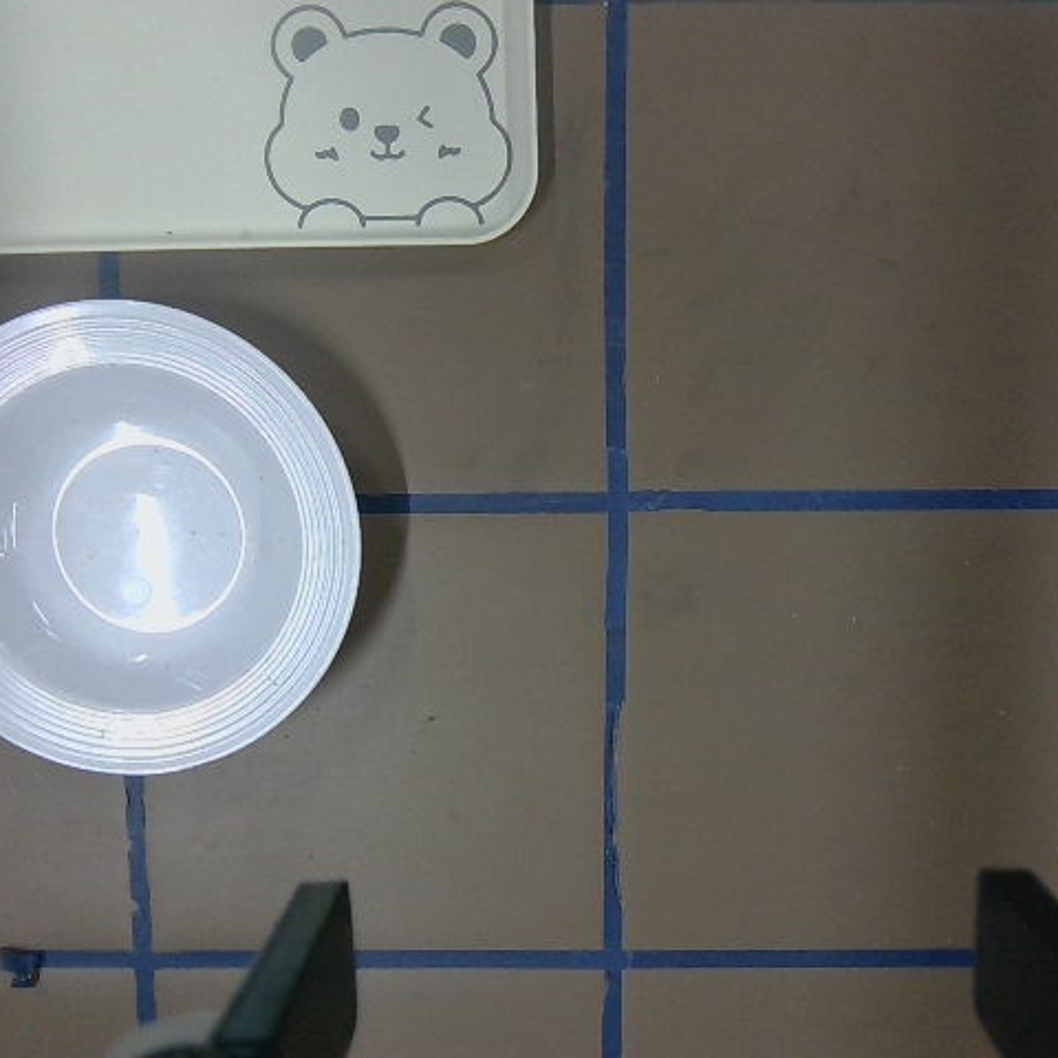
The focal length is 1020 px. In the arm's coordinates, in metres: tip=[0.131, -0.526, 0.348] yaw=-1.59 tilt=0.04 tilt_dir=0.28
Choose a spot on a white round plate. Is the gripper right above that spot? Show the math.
White round plate: pixel (124, 538)
Going straight down, the gripper lands at: (617, 605)
Error right in the picture ≈ -0.240 m
Error up in the picture ≈ 0.038 m
Picture right, in the arm's axes = (cos(yaw), sin(yaw)) = (cos(-1.59), sin(-1.59)) = (-0.019, -1.000)
Picture up, in the arm's axes = (-sin(yaw), cos(yaw)) = (1.000, -0.019)
Move = error right × picture right + error up × picture up = -0.240 × (-0.019, -1.000) + 0.038 × (1.000, -0.019) = (0.043, 0.239) m
New position = tip + move = (0.131, -0.526) + (0.043, 0.239) = (0.174, -0.287) m
Length of the move = √(0.043² + 0.239²) = 0.243 m
Lined up (within 0.02 m)? 0.243 ≥ 0.02, so no
